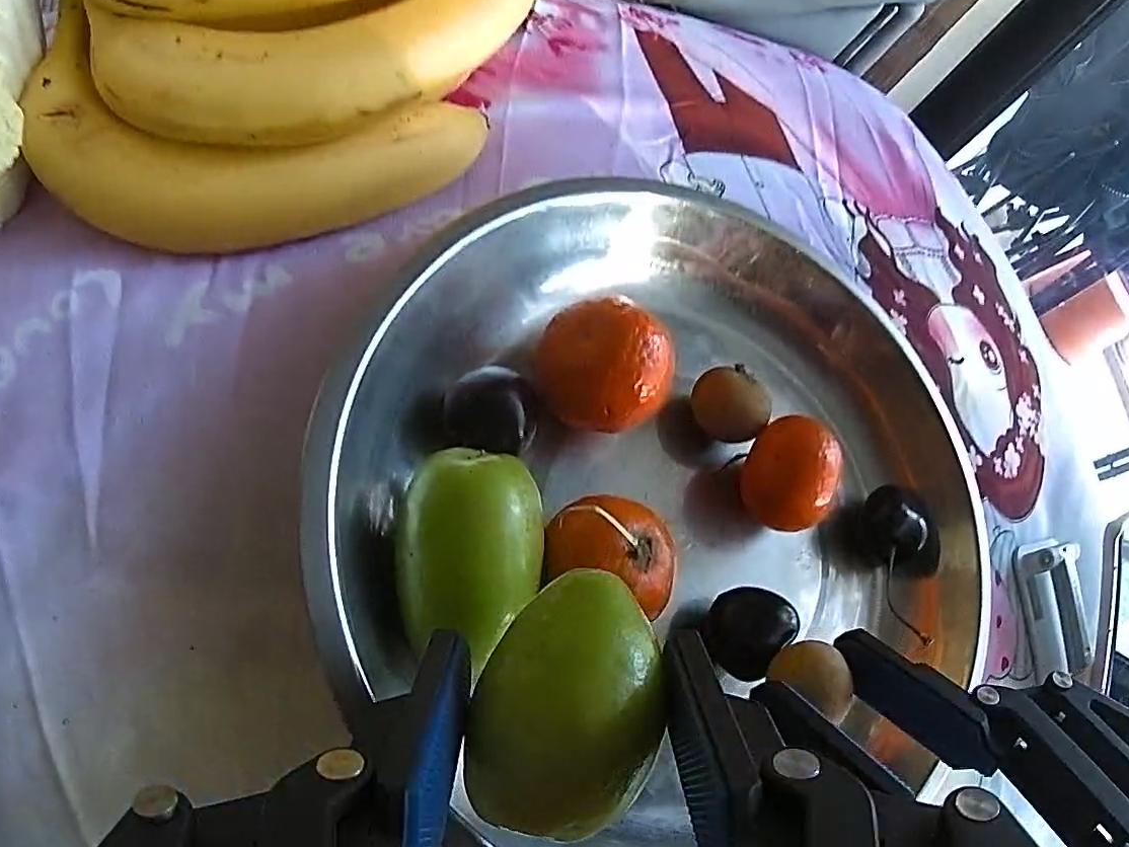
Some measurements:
Say the round metal dish located at (734, 285) is blown rightward. Does it drift toward the middle or the edge of the image? -> the edge
If you cut the picture in two and binned the half with the part of the round metal dish located at (734, 285), which half, left or right, did you bin? -> right
